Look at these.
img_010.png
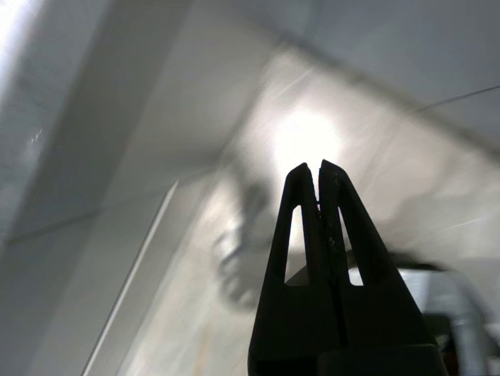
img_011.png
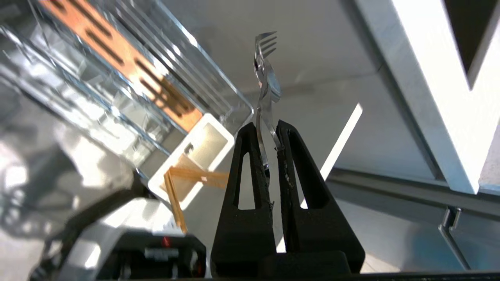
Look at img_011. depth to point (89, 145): 869 millimeters
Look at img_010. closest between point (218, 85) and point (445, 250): Point (218, 85)
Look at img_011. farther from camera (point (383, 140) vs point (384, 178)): Point (384, 178)
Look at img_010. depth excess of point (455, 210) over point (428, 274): 186 millimeters
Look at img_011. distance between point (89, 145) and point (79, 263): 381 millimeters
